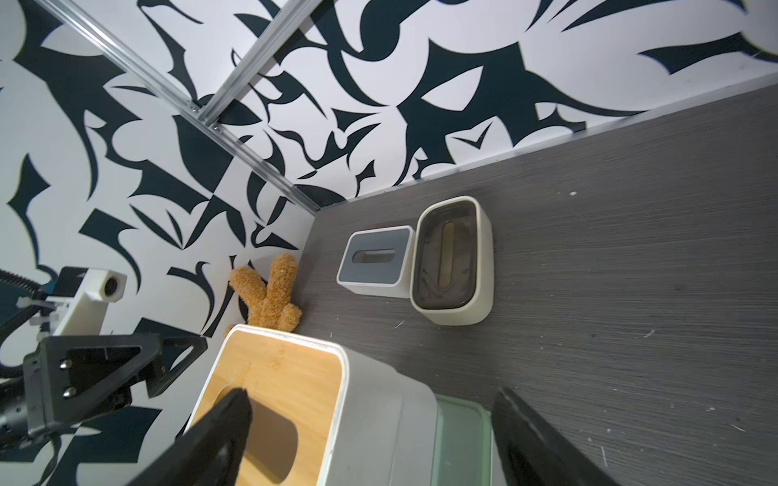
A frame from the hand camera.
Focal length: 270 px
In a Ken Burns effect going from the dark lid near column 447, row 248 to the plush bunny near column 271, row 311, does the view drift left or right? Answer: left
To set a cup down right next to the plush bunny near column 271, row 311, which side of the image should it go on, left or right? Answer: left
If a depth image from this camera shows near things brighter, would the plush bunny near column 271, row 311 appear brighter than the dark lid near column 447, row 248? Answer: no
